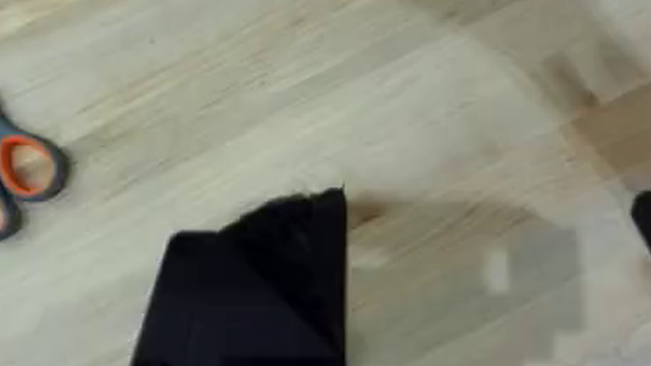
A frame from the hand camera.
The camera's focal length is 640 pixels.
[request] Check whether the distance from the camera to the point at (91,251) exceeds 27 centimeters.
[reply] Yes.
[request] is the camera less than 20 centimeters away from the point at (380,298)
[reply] No.
[request] Find out if the point at (431,307) is farther than 20 centimeters from the camera
[reply] Yes.
[request] Distance of the point at (142,97) from the lens? No need to be exact. Tell me briefly.
[reply] It's roughly 44 centimeters from the lens.
[request] Determine whether the point at (625,111) is located at a distance greater than 30 centimeters from the camera.
[reply] Yes.
